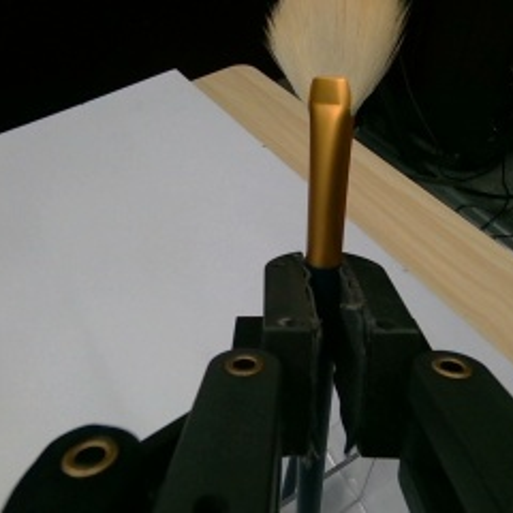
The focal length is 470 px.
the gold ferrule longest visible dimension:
4 cm.
